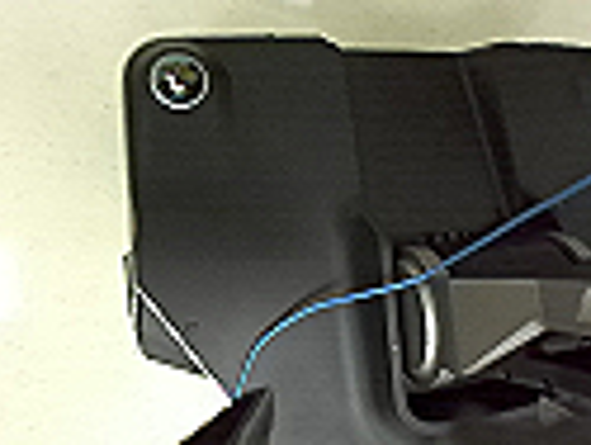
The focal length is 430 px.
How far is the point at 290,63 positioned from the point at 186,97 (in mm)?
112

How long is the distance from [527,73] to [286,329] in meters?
0.419

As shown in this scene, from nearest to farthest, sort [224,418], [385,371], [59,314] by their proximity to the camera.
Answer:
[224,418], [385,371], [59,314]

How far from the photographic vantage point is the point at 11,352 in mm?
641

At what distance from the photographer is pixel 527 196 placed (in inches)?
18.62

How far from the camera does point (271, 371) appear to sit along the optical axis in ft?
1.268

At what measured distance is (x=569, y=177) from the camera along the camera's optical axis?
48.9 centimetres

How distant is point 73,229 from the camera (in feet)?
2.195

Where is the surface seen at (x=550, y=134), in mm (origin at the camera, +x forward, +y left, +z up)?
(495, -308, 106)

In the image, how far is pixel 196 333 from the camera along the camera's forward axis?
388 millimetres

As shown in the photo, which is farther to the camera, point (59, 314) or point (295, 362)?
point (59, 314)

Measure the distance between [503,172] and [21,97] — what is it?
2.245ft

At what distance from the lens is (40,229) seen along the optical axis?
66.2 cm

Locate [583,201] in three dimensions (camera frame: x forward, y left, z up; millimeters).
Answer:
(488, -346, 26)

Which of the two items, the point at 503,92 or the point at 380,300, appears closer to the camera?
the point at 380,300

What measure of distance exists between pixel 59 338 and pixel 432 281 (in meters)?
0.561

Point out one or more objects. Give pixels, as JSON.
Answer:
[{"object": "thin blue cable", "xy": [489, 239]}]

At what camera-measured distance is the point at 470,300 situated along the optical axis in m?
0.312
